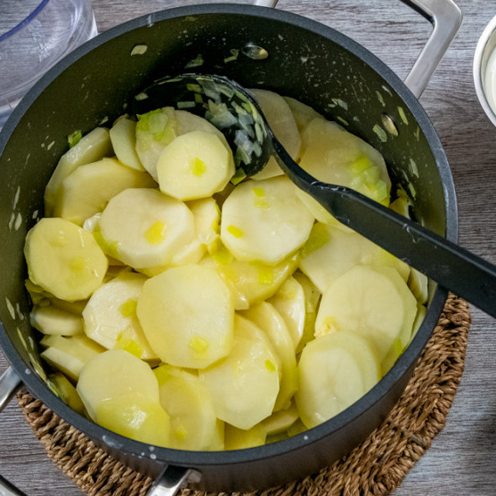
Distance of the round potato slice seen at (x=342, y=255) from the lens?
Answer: The distance between the lens and the round potato slice seen at (x=342, y=255) is 537 mm.
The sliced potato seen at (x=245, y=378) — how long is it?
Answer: At its longest, the sliced potato seen at (x=245, y=378) measures roughly 55 mm.
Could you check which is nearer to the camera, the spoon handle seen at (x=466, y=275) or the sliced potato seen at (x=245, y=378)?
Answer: Out of the spoon handle seen at (x=466, y=275) and the sliced potato seen at (x=245, y=378), closest to the camera is the spoon handle.
